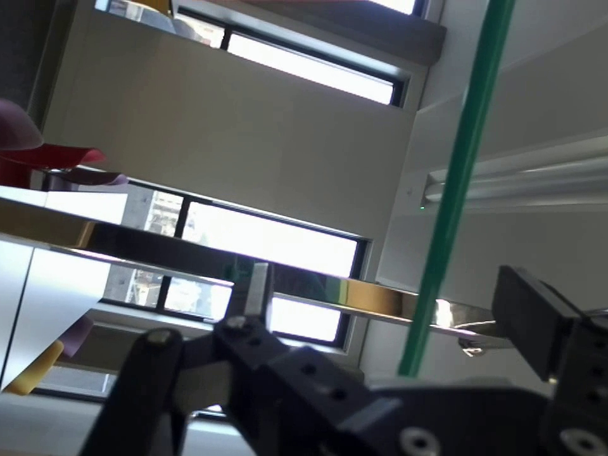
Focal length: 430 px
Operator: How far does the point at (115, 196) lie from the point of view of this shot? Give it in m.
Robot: 2.76m
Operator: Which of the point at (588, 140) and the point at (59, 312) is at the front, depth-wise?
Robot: the point at (588, 140)
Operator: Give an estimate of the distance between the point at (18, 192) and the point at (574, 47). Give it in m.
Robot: 1.99m
